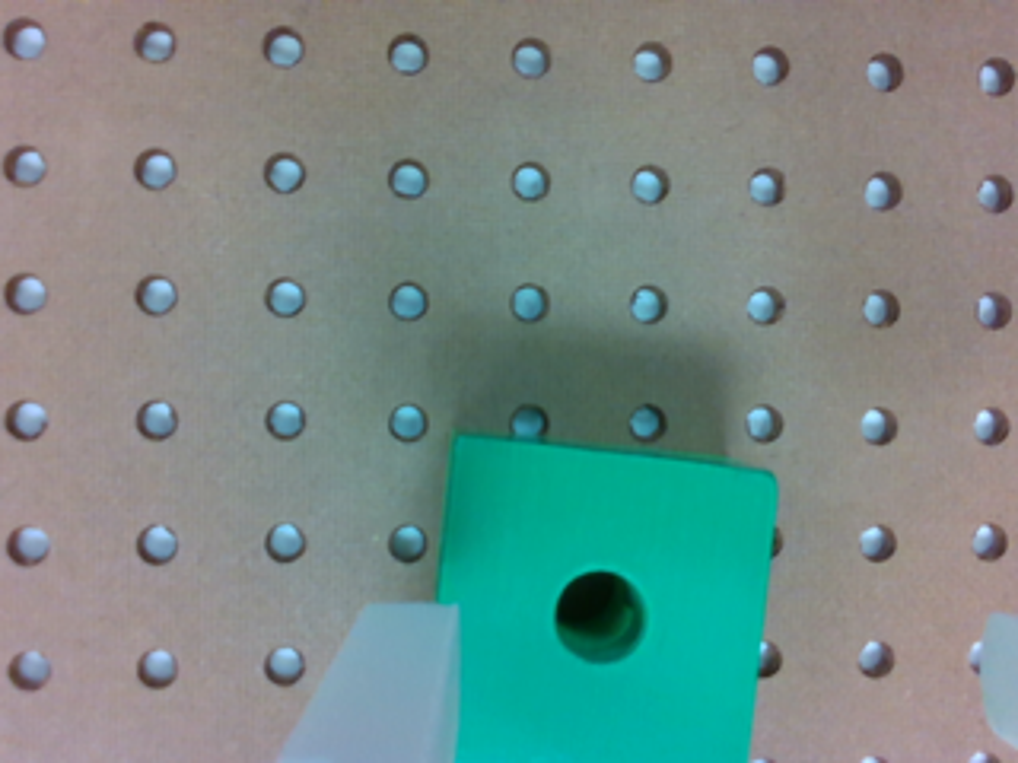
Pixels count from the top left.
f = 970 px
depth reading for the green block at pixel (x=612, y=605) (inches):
7.8
